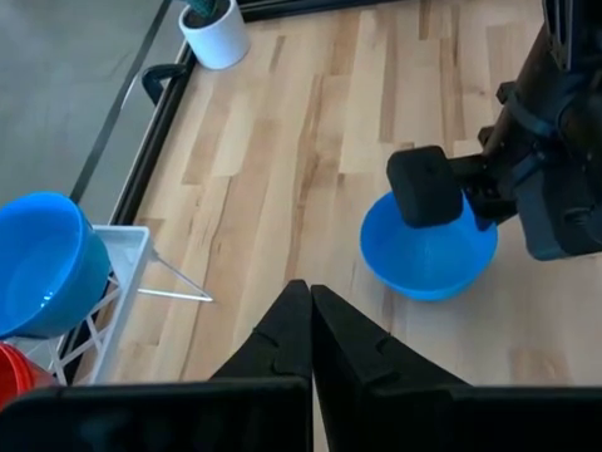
depth of the spot at pixel [216, 252] (cm) = 48.8
measured distance the spot at pixel [152, 38] to the spot at pixel [264, 335] (cm) = 275.2
camera proximity the spot at pixel [434, 42] vs the spot at pixel [264, 335] = spot at pixel [264, 335]
lens-to-spot at pixel [496, 57] distance (cm) = 53.4
farther of the spot at pixel [126, 157] and the spot at pixel [373, 197] = spot at pixel [126, 157]
the spot at pixel [434, 42] ↔ the spot at pixel [126, 157] distance (cm) = 170.5
Euclidean distance the spot at pixel [496, 57] to the spot at pixel [373, 197] (cm) = 25.5
depth at the spot at pixel [152, 38] (cm) = 240.6
